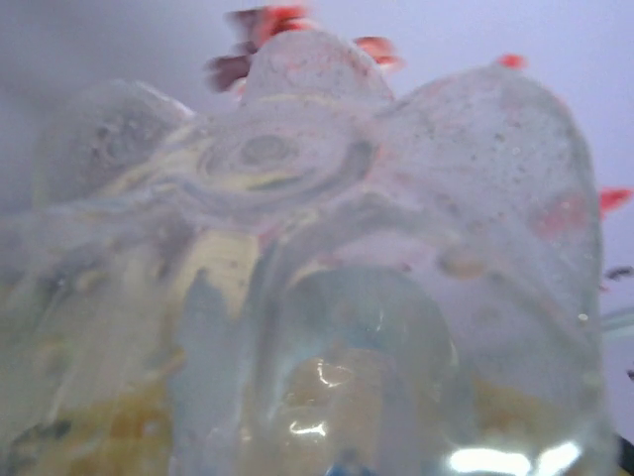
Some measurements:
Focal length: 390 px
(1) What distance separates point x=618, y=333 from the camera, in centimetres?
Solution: It's roughly 69.7 cm from the lens.
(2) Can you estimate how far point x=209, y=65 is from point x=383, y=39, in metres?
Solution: They're about 0.139 m apart.
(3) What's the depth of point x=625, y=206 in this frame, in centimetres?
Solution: 48.0 cm or so.
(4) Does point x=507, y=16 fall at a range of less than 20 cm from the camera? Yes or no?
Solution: no
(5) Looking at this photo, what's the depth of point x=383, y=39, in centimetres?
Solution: 30.4 cm from the camera.
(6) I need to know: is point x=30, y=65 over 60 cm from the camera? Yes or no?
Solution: no
